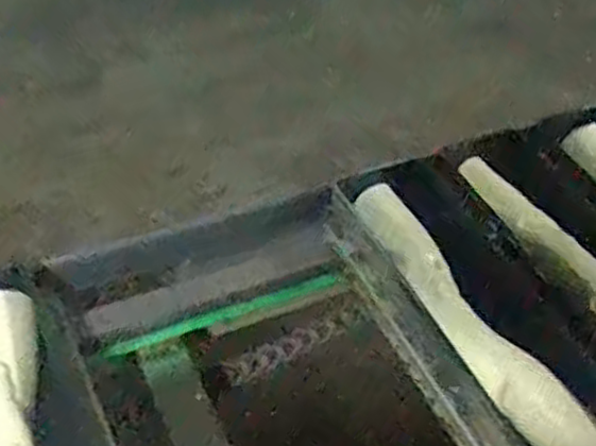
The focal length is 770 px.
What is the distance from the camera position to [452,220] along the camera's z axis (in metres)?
0.67

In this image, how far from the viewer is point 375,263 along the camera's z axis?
0.64 m

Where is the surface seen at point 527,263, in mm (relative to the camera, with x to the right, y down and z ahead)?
(190, 33, 620)

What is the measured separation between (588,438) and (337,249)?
279 millimetres

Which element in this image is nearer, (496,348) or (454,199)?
(496,348)

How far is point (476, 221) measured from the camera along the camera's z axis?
66.1 centimetres

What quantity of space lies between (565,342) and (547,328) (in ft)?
0.06

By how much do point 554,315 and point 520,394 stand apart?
7.9 centimetres

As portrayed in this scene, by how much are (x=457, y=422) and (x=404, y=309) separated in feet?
0.33

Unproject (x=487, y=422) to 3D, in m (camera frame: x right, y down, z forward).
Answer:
(0.138, 0.145, 0.539)

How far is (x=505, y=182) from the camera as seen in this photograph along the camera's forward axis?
714 mm

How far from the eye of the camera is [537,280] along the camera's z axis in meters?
0.61

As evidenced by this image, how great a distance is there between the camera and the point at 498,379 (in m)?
0.56

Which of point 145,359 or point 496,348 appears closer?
point 496,348

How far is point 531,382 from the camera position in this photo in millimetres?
552

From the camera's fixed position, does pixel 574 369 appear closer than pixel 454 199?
Yes

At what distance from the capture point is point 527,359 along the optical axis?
1.854ft

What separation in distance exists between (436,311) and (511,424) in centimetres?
10.8

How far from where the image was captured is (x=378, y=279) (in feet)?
2.08

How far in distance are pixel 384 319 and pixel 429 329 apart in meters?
0.06

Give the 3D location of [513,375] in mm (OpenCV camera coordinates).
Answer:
(162, 114, 557)
